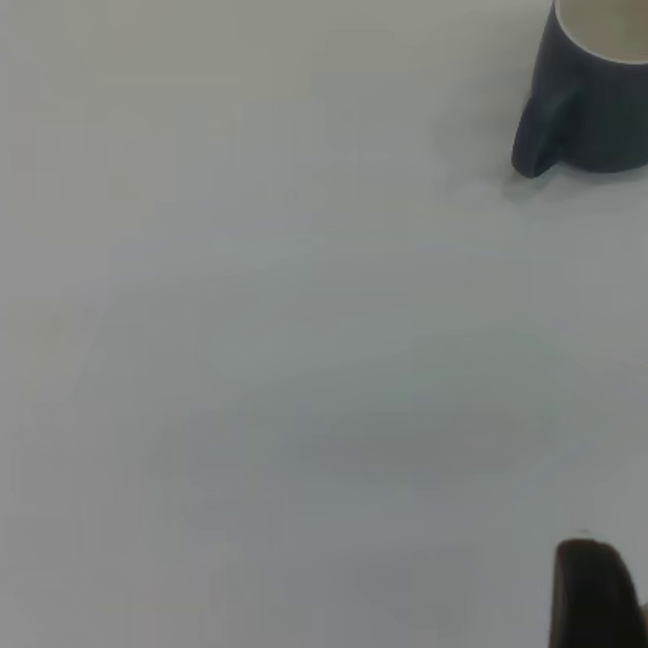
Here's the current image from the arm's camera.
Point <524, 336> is 0.000 m above the work surface.
